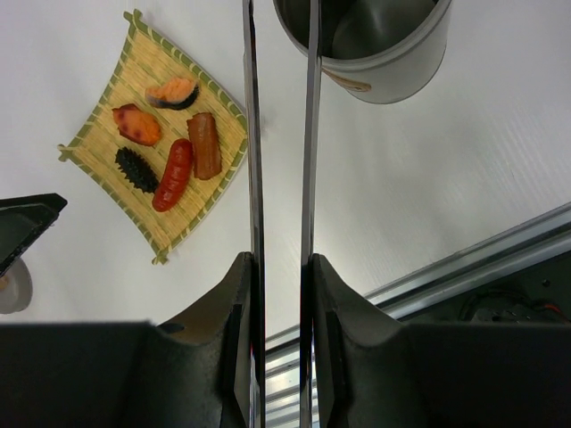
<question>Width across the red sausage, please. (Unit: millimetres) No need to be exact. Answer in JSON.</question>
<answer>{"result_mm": 28}</answer>
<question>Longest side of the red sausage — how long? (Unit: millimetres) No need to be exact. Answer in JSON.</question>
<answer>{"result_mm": 91}</answer>
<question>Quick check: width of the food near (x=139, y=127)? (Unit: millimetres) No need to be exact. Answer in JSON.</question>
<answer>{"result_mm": 38}</answer>
